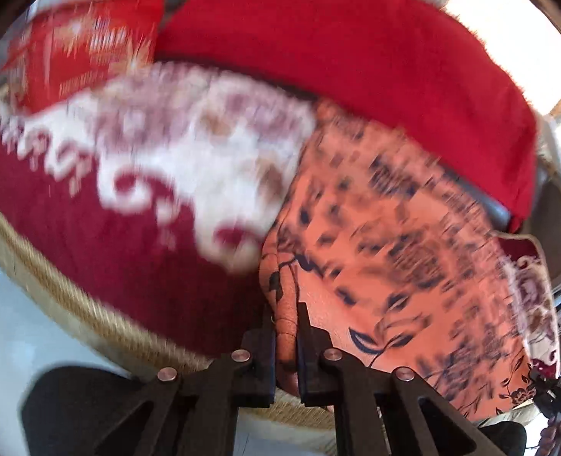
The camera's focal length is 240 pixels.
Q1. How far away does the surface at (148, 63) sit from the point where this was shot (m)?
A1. 0.377 m

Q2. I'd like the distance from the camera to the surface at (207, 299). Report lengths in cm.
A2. 17.1 cm

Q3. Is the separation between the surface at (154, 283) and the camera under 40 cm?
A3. Yes

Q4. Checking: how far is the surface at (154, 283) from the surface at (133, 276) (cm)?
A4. 1.9 cm

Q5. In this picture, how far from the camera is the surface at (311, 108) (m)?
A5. 0.414 m

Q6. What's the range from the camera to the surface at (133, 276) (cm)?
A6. 15.8 cm

